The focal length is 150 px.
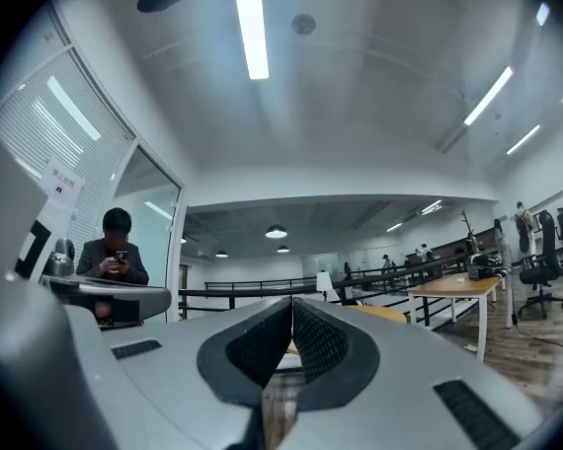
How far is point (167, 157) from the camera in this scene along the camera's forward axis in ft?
5.264

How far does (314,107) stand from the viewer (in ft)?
7.090

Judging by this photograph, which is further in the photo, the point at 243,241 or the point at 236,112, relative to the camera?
the point at 243,241

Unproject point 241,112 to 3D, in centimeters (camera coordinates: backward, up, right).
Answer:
(-218.4, 190.1, -71.0)

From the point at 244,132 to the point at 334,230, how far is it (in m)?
5.410

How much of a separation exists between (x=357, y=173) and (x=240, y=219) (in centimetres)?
447.0

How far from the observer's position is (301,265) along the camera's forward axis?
633.3cm

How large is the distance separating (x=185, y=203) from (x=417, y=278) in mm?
5237

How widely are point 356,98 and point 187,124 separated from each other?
287.8cm

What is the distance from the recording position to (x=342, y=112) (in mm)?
2199

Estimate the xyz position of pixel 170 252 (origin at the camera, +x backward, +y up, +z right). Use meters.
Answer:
(-1.571, -0.317, -1.330)

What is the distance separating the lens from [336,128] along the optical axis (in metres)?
2.422

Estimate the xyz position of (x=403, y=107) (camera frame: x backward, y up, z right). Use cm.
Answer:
(-178.8, 219.6, 217.4)

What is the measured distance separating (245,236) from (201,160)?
4.711m

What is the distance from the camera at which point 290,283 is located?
6117 millimetres

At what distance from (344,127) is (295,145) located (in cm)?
110.8

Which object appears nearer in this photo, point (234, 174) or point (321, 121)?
point (234, 174)

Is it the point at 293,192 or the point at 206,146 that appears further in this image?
the point at 206,146

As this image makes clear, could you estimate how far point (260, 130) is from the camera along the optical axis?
251.3cm

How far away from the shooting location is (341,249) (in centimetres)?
625.6

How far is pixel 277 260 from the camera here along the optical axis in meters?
6.490

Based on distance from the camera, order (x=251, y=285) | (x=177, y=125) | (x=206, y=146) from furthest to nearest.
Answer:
(x=251, y=285) → (x=206, y=146) → (x=177, y=125)

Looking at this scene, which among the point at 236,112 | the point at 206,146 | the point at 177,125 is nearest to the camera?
the point at 177,125
